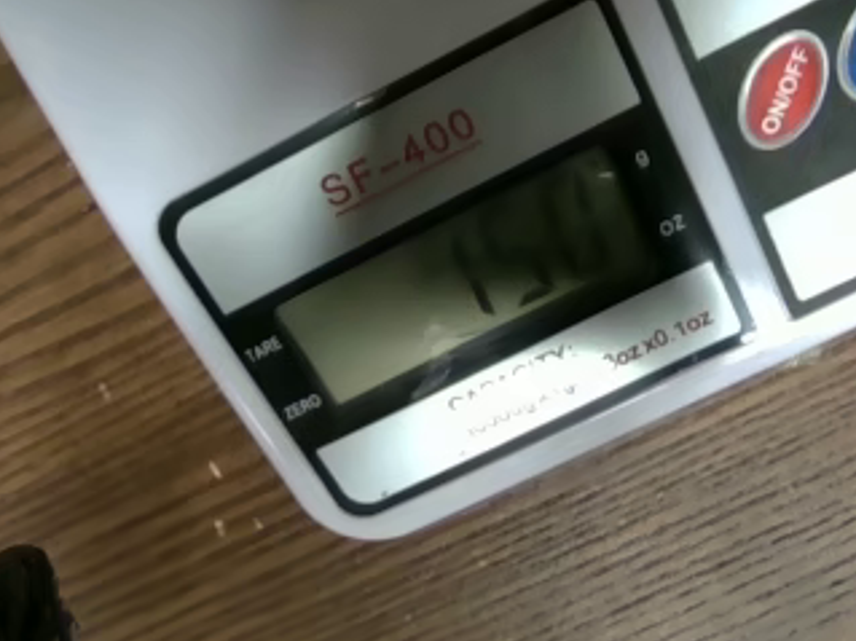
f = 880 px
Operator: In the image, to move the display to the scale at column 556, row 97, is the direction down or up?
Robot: up
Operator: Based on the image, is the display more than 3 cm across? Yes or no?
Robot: no
